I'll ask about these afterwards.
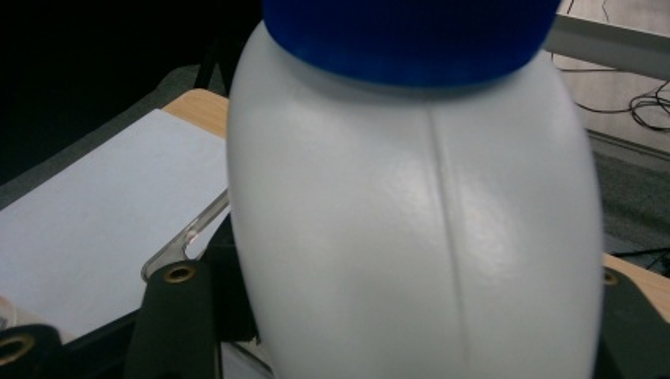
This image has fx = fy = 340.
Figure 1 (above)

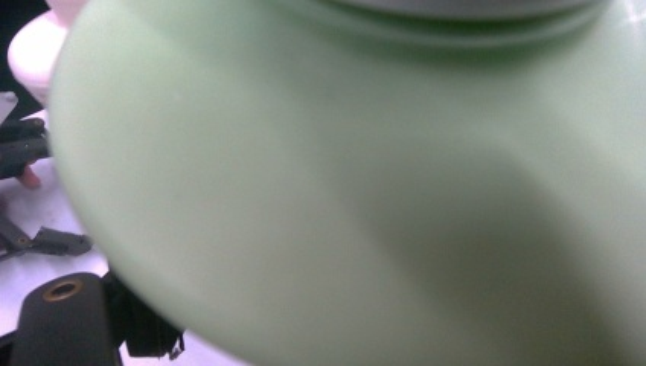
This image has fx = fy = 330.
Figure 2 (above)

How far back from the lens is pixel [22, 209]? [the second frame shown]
30.5 cm.
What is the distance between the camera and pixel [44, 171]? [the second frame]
32.9 cm.
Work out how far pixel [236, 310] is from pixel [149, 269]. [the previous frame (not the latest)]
22.4 cm.
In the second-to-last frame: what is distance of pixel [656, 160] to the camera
132.8 cm.
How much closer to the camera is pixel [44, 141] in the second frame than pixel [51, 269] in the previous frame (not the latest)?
5.2 cm.
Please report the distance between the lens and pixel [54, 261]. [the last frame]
28.5 cm.
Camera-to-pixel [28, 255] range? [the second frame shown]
28.6 cm.
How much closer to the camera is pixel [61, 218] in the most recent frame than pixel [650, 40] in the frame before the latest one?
94.3 cm.
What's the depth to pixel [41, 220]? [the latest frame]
30.2 cm.
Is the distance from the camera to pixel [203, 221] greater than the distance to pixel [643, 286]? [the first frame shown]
Nope.
